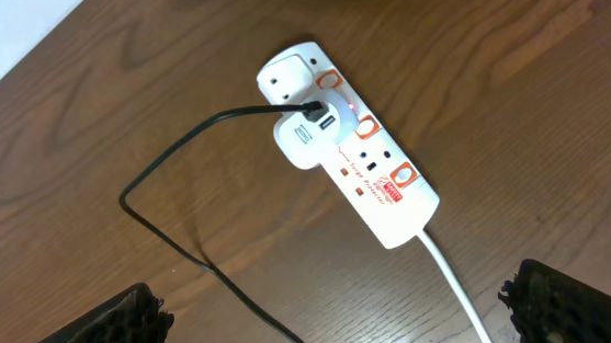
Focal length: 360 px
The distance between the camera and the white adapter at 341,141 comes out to 0.32 metres.
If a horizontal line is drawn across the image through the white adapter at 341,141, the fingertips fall below it.
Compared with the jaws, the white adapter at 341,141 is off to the right.
